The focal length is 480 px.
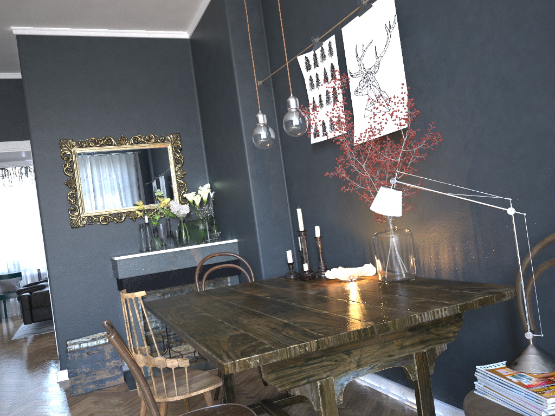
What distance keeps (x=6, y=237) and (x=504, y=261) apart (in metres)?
9.16

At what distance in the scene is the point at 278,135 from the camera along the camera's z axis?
3757 millimetres

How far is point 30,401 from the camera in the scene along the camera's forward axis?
3577 mm

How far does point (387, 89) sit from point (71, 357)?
291cm

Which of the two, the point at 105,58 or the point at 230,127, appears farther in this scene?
the point at 105,58

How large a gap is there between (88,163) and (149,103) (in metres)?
0.80

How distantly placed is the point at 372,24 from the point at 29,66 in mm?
3126

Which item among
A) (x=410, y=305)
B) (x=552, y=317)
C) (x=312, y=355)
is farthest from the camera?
(x=552, y=317)

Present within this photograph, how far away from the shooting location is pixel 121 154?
4.33 meters

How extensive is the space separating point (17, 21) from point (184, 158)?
5.77ft

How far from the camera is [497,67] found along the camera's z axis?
6.07 feet

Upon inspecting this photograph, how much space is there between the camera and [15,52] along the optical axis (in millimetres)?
4561

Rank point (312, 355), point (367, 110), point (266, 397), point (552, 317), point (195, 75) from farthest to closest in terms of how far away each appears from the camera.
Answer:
point (195, 75) > point (266, 397) > point (367, 110) > point (552, 317) > point (312, 355)

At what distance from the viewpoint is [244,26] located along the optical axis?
146 inches

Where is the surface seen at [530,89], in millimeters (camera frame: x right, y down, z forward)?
(914, -455, 1734)

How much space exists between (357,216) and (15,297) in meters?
7.60

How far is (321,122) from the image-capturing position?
2.95 m

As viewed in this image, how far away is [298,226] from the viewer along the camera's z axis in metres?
3.65

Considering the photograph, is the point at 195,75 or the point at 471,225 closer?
the point at 471,225

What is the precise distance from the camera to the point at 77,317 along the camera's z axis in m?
4.12

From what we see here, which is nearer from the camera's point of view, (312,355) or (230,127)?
(312,355)

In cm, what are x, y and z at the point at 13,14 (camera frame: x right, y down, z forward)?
(-211, -161, 384)

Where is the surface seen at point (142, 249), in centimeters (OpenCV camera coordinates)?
(-120, 30, 428)
